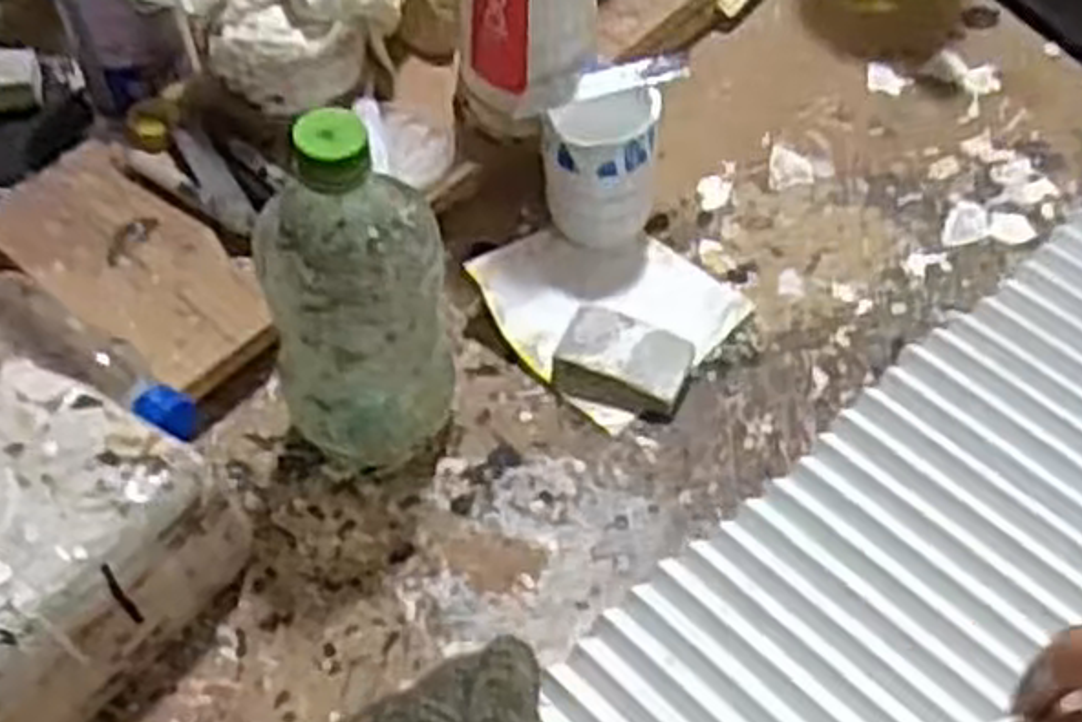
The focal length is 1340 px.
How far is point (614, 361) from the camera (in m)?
0.68
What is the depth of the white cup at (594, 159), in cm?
72.2
